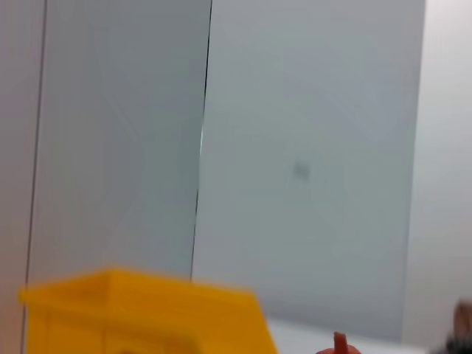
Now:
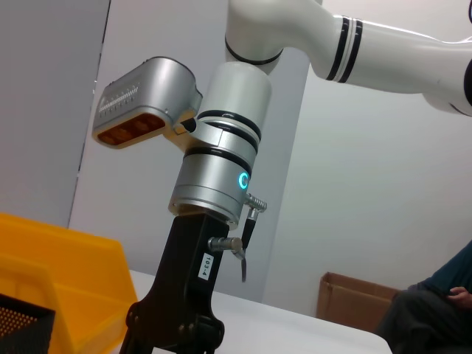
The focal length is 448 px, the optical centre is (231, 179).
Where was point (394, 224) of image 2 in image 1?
out of view
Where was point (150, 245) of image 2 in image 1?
[273, 290]
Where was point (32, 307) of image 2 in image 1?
out of view
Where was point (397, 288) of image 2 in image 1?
out of view
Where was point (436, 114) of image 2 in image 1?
out of view
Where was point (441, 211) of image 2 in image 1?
out of view
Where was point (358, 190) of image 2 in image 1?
out of view
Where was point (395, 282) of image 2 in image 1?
out of view
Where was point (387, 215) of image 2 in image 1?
out of view
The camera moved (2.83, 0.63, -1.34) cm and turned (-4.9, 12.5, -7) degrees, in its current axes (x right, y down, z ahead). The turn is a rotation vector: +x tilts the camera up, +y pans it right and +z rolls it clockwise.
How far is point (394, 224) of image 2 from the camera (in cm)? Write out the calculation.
In image 1: out of view, so can't triangulate
Depth by eye ~ 303.4 cm
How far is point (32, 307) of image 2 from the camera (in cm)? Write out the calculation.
In image 1: out of view, so can't triangulate
Depth by eye ~ 30.7 cm
